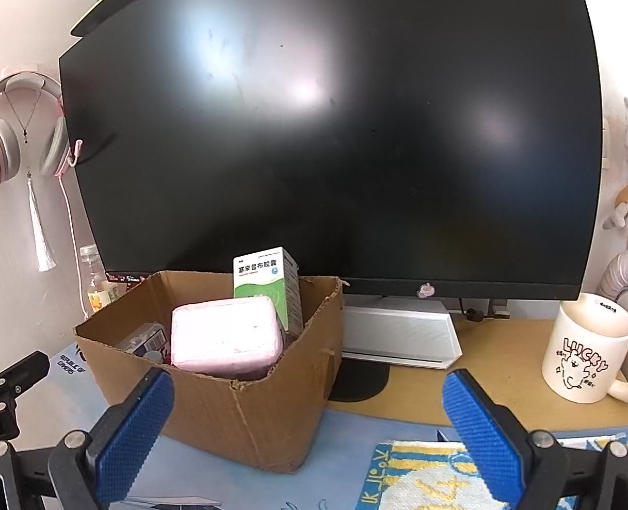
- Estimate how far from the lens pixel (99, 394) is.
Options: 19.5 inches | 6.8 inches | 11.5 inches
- 11.5 inches
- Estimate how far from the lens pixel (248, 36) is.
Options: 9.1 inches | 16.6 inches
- 9.1 inches
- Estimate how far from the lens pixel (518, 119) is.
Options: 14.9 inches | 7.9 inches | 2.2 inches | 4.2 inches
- 7.9 inches
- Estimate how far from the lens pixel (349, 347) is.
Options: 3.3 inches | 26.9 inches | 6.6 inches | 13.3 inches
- 13.3 inches
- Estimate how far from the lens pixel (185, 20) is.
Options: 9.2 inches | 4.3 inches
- 9.2 inches
